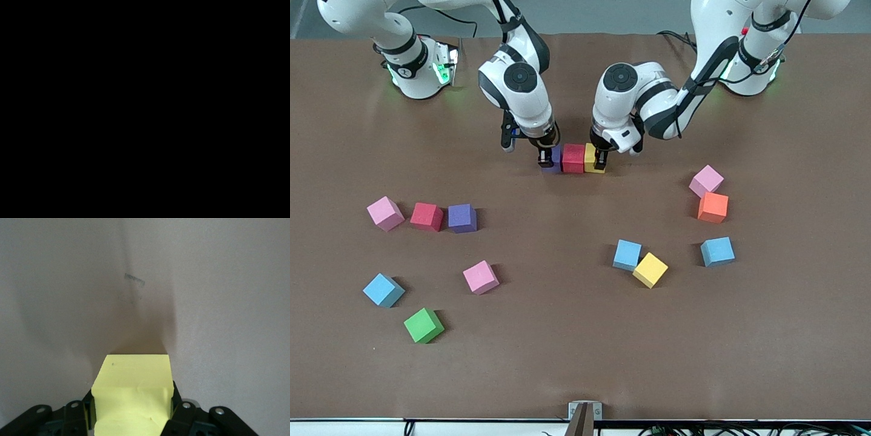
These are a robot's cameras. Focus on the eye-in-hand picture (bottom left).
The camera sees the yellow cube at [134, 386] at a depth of 124 millimeters.
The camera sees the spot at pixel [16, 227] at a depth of 151 millimeters.
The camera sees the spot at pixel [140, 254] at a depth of 155 millimeters.
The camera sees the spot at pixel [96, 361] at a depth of 183 millimeters.
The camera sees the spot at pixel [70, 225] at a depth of 150 millimeters.
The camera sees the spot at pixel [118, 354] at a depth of 174 millimeters.
